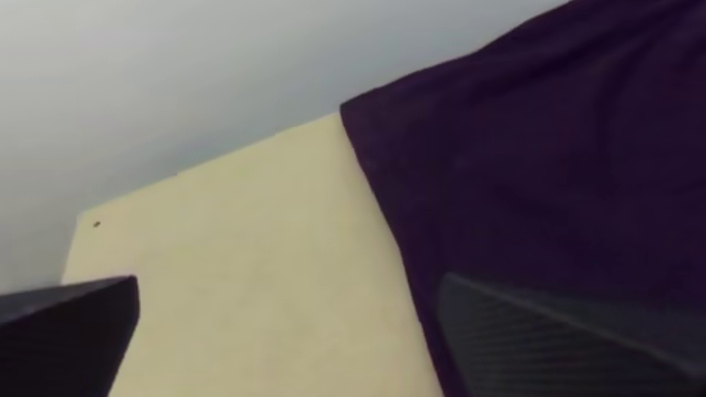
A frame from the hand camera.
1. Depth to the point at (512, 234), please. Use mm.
274 mm.
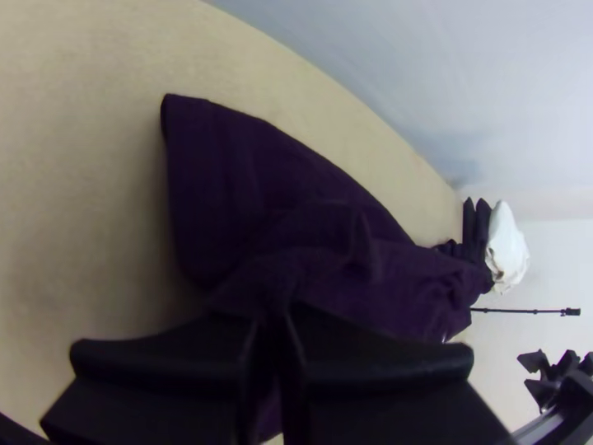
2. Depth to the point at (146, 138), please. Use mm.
122 mm.
